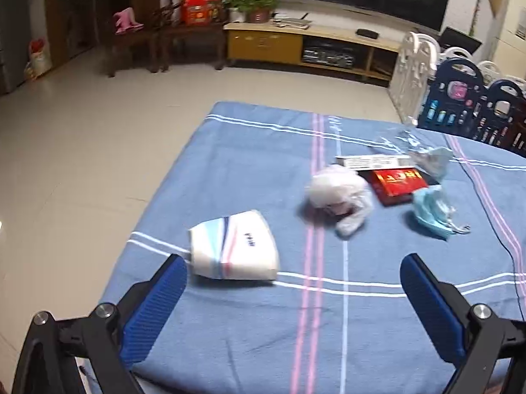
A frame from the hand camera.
<question>If the robot kept only the right half of the image, would the blue face mask still be visible?</question>
<answer>yes</answer>
<question>If the photo were rotated 90 degrees clockwise, would the white tissue pack appear above or below the blue face mask?</question>
<answer>above</answer>
